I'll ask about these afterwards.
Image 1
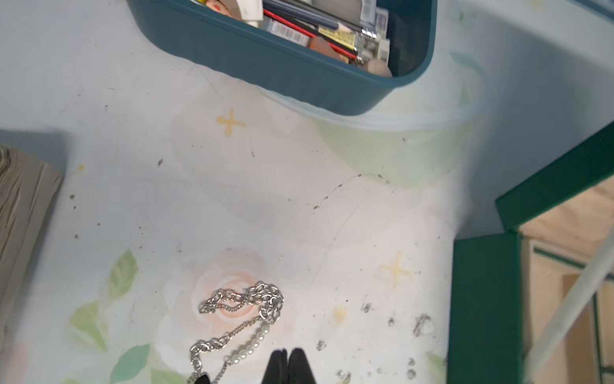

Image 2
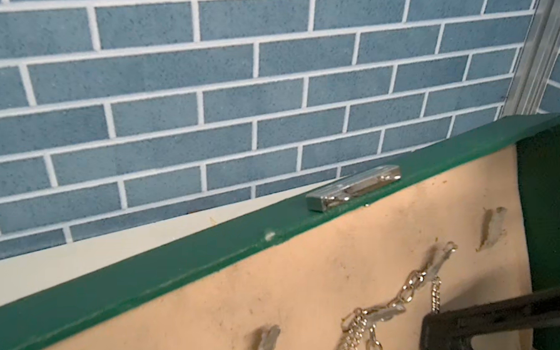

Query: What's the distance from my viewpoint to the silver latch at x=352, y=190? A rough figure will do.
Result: Approximately 13 cm.
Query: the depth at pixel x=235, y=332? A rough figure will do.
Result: 12 cm, roughly.
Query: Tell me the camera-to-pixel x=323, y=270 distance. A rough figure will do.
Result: Its depth is about 13 cm.
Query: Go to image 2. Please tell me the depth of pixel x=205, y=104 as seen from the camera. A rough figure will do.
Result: Around 44 cm.
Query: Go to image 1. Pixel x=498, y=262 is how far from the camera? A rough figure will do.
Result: 21 cm.
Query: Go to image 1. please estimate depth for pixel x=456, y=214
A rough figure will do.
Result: It's 27 cm away.
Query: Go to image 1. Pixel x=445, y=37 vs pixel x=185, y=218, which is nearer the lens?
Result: That would be pixel x=185, y=218.
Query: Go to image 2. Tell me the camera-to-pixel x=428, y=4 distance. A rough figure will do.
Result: The camera is 50 cm from pixel x=428, y=4.
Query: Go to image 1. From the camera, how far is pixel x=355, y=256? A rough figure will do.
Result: Roughly 22 cm.
